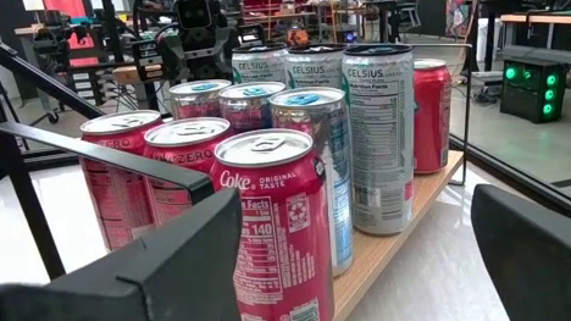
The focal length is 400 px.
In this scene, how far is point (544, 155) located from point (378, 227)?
2.745 metres

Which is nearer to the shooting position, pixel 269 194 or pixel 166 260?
pixel 166 260

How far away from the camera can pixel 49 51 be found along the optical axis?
2365 mm

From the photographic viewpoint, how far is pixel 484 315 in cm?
29.4

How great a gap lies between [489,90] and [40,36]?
12.815 feet

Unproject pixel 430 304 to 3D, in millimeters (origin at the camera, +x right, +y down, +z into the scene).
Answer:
(117, 116, 314)

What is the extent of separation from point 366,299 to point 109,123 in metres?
0.243

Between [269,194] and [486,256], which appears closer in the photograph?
[486,256]

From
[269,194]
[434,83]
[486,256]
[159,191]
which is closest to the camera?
[486,256]

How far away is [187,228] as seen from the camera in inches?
3.20

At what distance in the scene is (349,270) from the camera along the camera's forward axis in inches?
12.01

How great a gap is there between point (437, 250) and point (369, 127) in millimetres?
150

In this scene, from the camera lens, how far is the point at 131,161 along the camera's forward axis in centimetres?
18.8

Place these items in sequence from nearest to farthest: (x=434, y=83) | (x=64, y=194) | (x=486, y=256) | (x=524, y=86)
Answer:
(x=486, y=256) < (x=434, y=83) < (x=64, y=194) < (x=524, y=86)

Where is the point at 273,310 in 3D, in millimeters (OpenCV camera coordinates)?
(-6, 84, 226)

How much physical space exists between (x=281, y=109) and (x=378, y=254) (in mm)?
149

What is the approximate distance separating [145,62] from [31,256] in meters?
0.324

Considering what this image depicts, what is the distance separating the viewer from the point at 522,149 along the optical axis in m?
2.673

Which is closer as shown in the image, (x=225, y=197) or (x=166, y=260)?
(x=166, y=260)

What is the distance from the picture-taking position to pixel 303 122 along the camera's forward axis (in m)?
0.255

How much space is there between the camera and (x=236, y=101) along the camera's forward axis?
284 millimetres

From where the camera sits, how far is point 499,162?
527mm

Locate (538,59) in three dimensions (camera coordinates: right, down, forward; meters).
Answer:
(2.178, -0.870, 3.187)
